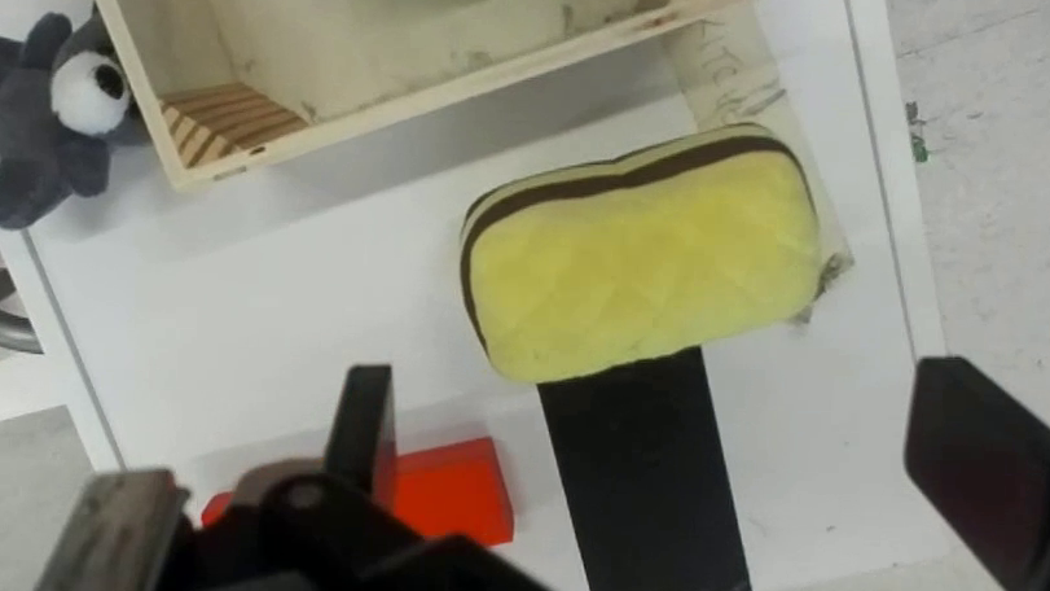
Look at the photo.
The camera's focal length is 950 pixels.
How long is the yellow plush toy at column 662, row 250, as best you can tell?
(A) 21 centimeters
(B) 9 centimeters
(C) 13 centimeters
(B) 9 centimeters
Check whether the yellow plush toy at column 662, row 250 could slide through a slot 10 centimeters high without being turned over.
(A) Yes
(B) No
(A) Yes
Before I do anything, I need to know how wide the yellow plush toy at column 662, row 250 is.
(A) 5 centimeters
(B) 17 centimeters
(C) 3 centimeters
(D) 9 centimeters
(A) 5 centimeters
